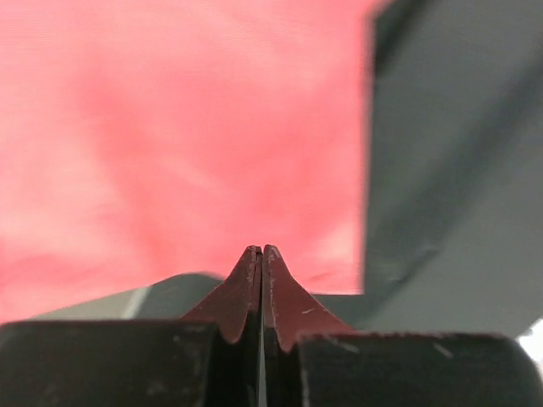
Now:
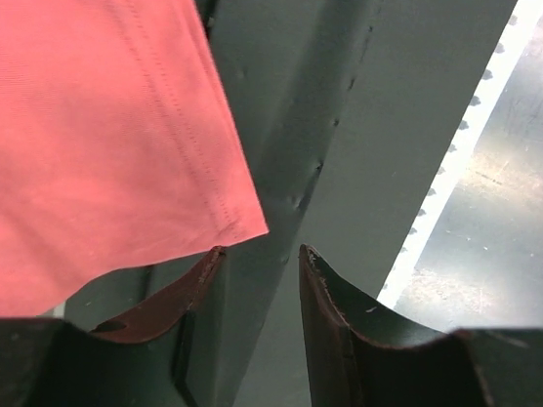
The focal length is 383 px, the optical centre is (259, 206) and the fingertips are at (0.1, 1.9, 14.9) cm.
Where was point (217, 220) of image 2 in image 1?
[314, 266]
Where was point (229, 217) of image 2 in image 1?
[327, 267]
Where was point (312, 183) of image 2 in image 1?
[417, 266]
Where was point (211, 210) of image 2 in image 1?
[311, 255]
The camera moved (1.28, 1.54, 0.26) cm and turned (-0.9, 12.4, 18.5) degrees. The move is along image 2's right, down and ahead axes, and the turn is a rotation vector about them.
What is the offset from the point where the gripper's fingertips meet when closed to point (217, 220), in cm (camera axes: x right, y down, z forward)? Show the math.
In image 1: (314, 266)
Lens distortion: small
With the camera's turn undone = (314, 266) rotated by (0.9, -12.4, -18.5) degrees = (247, 252)
Disparity in y = 252 − 220 = 32 px
Pixels from centre = 252 − 206 = 46 px
Depth = (focal length × move down − pixels from centre × move ahead) / disparity = (383 × 1.54 − 46 × 0.26) / 32 = (589.82 − 11.96) / 32 = 577.86 / 32 = 18.1 cm
Right of the camera = (x − centre x) × depth / focal length = (217 − 259) × 18.1 / 383 = -2.0 cm
Down from the camera = (y − centre y) × depth / focal length = (220 − 206) × 18.1 / 383 = 0.7 cm
Offset = (right, down, depth) − fingertips = (-2.0, 0.7, 18.1) − (0.1, 1.9, 14.9) = (-2.1, -1.2, 3.2) cm
Would closing now pinch that exact spot? no
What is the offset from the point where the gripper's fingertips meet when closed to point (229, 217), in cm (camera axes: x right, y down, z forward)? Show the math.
In image 1: (327, 267)
Lens distortion: small
With the camera's turn undone = (327, 267) rotated by (0.9, -12.4, -18.5) degrees = (259, 249)
Disparity in y = 249 − 217 = 32 px
Pixels from centre = 249 − 206 = 43 px
Depth = (focal length × move down − pixels from centre × move ahead) / disparity = (383 × 1.54 − 43 × 0.26) / 32 = (589.82 − 11.18) / 32 = 578.64 / 32 = 18.1 cm
Right of the camera = (x − centre x) × depth / focal length = (229 − 259) × 18.1 / 383 = -1.4 cm
Down from the camera = (y − centre y) × depth / focal length = (217 − 206) × 18.1 / 383 = 0.5 cm
Offset = (right, down, depth) − fingertips = (-1.4, 0.5, 18.1) − (0.1, 1.9, 14.9) = (-1.5, -1.4, 3.2) cm
Would closing now pinch that exact spot? no
